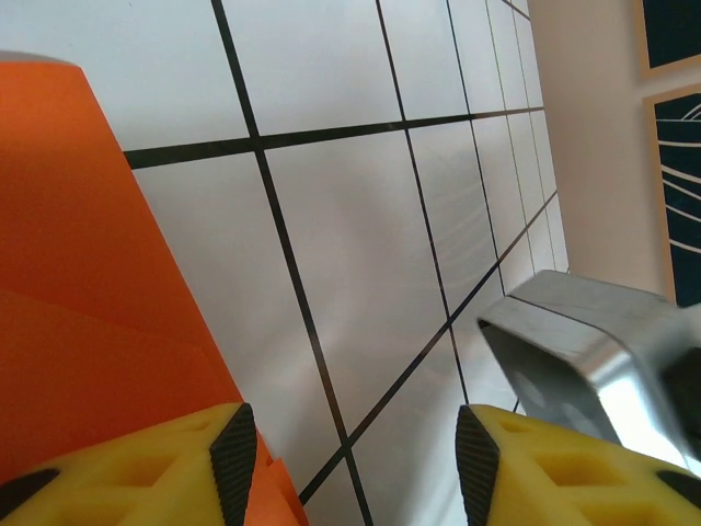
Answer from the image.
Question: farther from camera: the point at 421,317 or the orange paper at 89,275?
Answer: The point at 421,317.

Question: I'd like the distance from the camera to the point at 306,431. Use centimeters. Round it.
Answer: 13 cm.

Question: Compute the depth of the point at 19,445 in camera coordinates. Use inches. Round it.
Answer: 3 in.

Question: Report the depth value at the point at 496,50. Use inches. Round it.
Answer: 14 in.

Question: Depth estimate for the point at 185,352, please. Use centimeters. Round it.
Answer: 10 cm.

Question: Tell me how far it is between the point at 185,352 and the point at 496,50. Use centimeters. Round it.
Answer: 36 cm.

